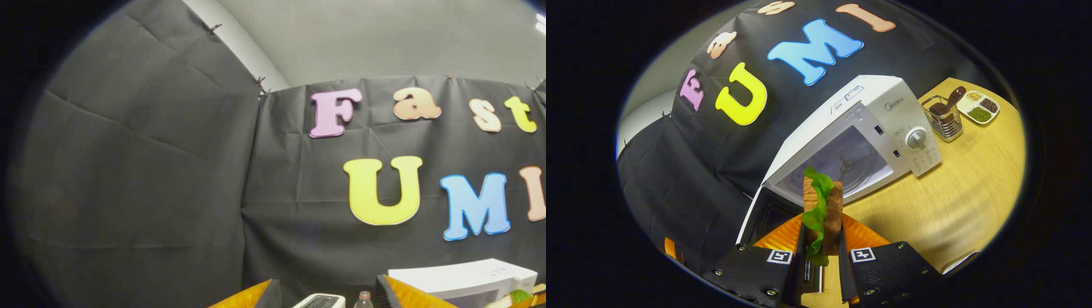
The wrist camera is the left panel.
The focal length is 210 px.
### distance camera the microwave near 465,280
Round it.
25 centimeters

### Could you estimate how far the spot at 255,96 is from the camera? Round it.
130 centimeters

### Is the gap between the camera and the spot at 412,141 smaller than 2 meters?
yep

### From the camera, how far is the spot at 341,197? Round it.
82 centimeters

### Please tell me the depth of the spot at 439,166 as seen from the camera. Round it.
68 centimeters

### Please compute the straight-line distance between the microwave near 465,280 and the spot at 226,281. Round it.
91 centimeters

